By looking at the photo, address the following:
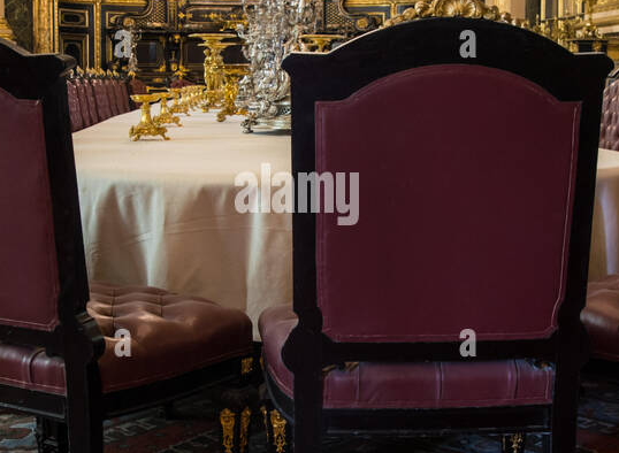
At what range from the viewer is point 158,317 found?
81.8 inches

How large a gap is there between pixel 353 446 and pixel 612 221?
2.88ft

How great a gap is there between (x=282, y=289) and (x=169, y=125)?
61.0 inches

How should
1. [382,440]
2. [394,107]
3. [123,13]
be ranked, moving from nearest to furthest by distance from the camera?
[394,107], [382,440], [123,13]

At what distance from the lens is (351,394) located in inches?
69.6

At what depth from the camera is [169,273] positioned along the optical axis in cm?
238

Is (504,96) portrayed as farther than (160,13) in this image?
No

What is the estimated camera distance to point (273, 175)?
237 centimetres

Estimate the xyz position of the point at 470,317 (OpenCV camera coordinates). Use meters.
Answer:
(0.27, 0.15, 1.74)

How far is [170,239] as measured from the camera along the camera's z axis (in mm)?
2371

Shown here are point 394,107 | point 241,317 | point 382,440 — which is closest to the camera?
point 394,107

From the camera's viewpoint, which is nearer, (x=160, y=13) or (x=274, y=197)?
(x=274, y=197)

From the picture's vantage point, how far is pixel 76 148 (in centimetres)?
303

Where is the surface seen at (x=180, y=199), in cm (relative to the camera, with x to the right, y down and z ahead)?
(-30, -6, 235)

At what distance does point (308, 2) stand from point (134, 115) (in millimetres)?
1651

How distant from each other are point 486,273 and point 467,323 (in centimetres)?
9

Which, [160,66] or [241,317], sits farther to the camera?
[160,66]

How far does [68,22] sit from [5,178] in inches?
490

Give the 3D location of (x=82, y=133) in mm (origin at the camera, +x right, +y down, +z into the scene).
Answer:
(-812, -330, 3676)

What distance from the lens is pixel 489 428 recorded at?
5.88ft

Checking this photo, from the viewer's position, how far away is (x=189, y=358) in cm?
204

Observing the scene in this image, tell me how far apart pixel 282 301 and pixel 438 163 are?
0.77 metres

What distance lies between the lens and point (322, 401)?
69.4 inches
